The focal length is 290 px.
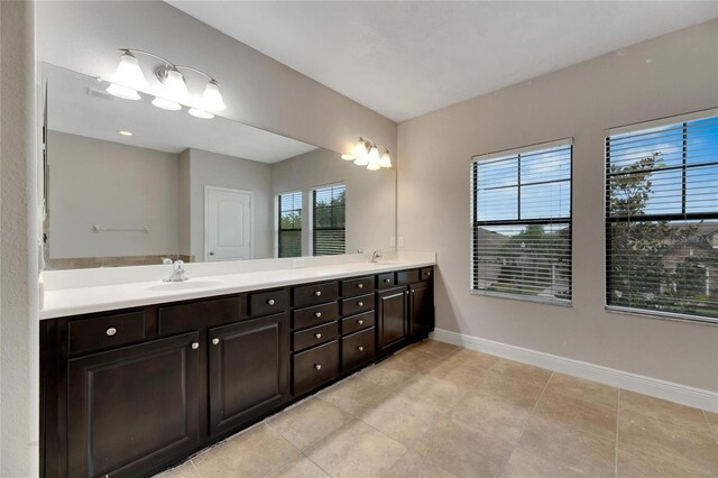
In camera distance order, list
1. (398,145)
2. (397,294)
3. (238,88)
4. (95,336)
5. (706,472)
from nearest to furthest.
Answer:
(95,336)
(706,472)
(238,88)
(397,294)
(398,145)

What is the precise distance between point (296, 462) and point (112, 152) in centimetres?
203

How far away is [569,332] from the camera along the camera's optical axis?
2.51m

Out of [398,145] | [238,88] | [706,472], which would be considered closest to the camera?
[706,472]

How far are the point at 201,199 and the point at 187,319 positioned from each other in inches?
37.8

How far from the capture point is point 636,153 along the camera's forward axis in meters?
2.21

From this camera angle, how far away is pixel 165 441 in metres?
1.41

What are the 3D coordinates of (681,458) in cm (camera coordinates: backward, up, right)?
(-156, -117, 172)

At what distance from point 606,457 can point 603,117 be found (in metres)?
2.36

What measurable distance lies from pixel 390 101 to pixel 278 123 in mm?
1304

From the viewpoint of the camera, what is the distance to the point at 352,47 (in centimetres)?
224

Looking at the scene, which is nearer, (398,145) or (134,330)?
(134,330)

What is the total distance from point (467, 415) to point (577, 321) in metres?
1.34

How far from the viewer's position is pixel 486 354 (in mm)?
2936

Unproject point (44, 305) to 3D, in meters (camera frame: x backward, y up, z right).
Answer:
(-1.14, -0.26, -1.22)

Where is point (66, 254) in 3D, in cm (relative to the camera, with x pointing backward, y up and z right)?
(-156, -8, -156)

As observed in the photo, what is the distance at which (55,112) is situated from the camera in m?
1.55

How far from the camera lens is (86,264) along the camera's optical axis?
1605mm

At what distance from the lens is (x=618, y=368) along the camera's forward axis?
2289mm

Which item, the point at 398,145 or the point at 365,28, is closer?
the point at 365,28

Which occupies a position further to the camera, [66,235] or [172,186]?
[172,186]

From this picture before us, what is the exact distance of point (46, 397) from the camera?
1109mm

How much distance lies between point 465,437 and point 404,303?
1345 mm
